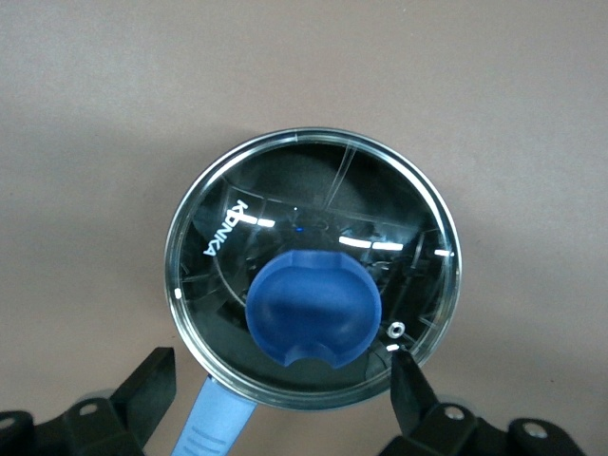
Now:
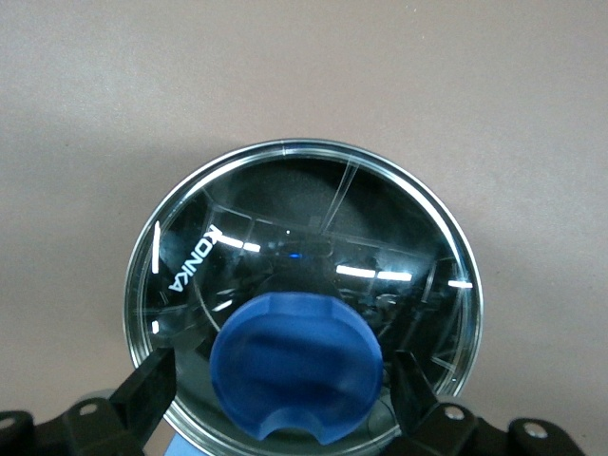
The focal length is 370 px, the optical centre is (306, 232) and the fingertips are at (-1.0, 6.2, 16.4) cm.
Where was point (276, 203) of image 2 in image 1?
[285, 184]
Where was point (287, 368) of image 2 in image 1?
[306, 309]
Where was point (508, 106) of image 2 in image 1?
[487, 95]
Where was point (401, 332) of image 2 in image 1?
[393, 295]
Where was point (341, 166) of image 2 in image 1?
[342, 150]
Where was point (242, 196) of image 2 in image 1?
[255, 178]
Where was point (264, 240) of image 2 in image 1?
[275, 216]
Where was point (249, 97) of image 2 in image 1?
[258, 89]
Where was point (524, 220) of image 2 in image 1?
[501, 195]
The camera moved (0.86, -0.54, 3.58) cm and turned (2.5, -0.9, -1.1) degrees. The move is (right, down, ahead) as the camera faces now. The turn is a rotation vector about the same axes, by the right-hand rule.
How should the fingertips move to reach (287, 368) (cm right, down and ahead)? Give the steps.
Same point in image 1: (306, 309)
Lens distortion: small
With the camera's turn undone = (306, 309) rotated by (-2.5, 0.9, 1.1) degrees = (310, 326)
Shift in y = 326 - 368 = -42 px
Pixels from centre = 326 - 232 = 94 px
Depth = (focal length * move down - pixels from centre * move ahead) / shift = (370 * (-0.54) - 94 * 3.58) / (-42) = (-199.8 - 336.52) / (-42) = -536.32 / (-42) = 12.8 cm
Right of the camera = (x - centre x) * depth / focal length = (287 - 306) * 12.8 / 370 = -0.7 cm
Down from the camera = (y - centre y) * depth / focal length = (368 - 232) * 12.8 / 370 = 4.7 cm
From the fingertips = (right, down, depth) - fingertips = (-0.7, 4.7, 12.8) - (-1.0, 6.2, 16.4) = (0.3, -1.5, -3.6) cm
Is that point where the fingertips would close? maybe
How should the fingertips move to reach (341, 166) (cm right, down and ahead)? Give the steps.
Same point in image 1: (342, 150)
Lens distortion: small
With the camera's turn undone = (342, 150) rotated by (-2.5, 0.9, 1.1) degrees = (349, 167)
Shift in x = 349 - 341 = 8 px, too small to triangulate
Depth: about 17.3 cm
Right of the camera = (x - centre x) * depth / focal length = (341 - 306) * 17.3 / 370 = 1.6 cm
Down from the camera = (y - centre y) * depth / focal length = (166 - 232) * 17.3 / 370 = -3.1 cm
From the fingertips = (right, down, depth) - fingertips = (1.6, -3.1, 17.3) - (-1.0, 6.2, 16.4) = (2.6, -9.3, 0.9) cm
Is that point where the fingertips would close? no
